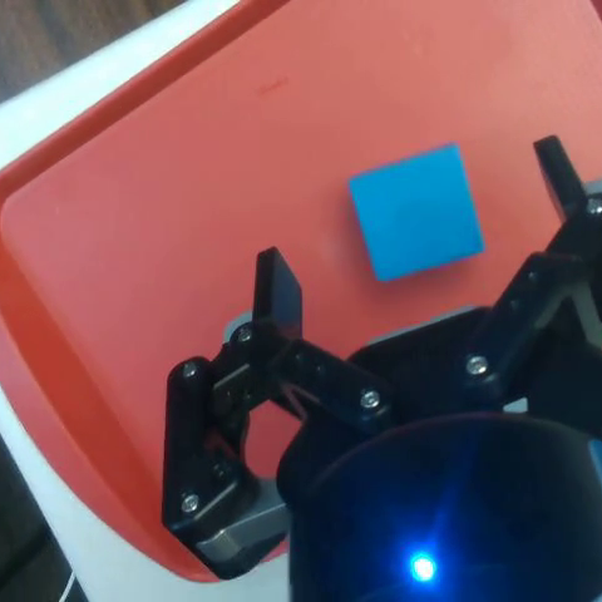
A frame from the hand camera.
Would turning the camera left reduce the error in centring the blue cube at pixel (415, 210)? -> No
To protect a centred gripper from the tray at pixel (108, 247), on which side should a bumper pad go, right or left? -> Left
